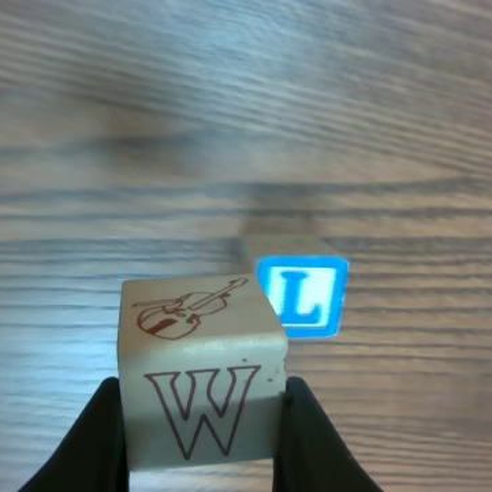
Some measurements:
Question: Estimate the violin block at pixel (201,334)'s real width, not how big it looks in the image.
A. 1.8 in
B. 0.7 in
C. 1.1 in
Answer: C

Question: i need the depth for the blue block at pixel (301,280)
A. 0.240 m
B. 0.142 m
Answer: B

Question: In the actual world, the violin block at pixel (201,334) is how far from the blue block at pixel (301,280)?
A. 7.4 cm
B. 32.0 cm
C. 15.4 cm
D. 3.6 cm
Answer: A

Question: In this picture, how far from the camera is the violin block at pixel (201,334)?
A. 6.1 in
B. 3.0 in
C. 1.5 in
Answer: B

